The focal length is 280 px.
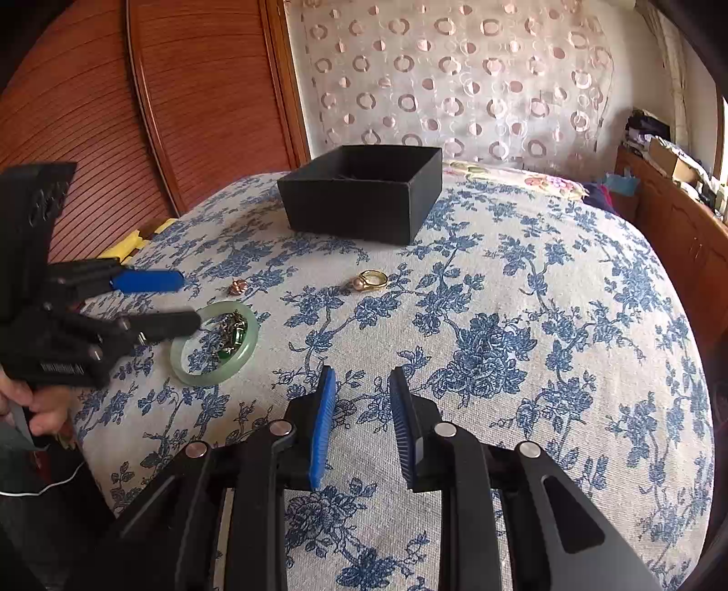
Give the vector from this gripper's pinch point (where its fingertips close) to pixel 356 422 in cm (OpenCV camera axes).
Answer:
(-0.4, 2.1, 0.1)

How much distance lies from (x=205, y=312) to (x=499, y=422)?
0.21 meters

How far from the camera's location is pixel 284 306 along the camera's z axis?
0.20m

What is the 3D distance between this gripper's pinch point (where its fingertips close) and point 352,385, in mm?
19

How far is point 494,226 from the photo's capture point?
0.24 metres

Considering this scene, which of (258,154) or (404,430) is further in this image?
(258,154)

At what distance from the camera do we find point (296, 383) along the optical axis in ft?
0.49

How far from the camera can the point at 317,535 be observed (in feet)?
0.30

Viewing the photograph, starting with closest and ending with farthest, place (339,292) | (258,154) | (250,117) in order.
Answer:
(339,292)
(250,117)
(258,154)

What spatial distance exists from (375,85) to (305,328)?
7.199 feet

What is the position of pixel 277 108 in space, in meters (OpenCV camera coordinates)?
(-0.414, -0.972, 1.074)

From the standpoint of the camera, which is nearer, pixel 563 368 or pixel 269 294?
pixel 563 368

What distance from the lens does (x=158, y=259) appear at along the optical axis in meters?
0.30

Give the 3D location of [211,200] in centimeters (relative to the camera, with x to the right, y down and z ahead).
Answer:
(-26.6, -18.9, 41.9)

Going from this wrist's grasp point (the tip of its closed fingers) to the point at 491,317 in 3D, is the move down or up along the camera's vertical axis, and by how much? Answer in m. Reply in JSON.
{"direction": "up", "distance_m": 0.030}

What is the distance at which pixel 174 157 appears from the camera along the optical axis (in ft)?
2.31

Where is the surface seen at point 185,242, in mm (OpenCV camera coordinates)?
(-234, -85, 311)

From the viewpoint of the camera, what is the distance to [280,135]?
1165 mm

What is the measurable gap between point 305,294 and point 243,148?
1135 mm

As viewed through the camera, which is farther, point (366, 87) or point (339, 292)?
point (366, 87)

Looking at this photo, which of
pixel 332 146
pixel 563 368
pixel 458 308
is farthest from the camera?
pixel 332 146

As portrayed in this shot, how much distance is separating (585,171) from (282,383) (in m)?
2.29

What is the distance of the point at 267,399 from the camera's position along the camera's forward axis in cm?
14.4

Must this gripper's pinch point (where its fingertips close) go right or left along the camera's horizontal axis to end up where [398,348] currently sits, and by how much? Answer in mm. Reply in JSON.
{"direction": "right", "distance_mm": 20}

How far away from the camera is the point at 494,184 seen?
313 mm

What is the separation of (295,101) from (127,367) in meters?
2.41

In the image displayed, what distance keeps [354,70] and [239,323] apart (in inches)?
88.80
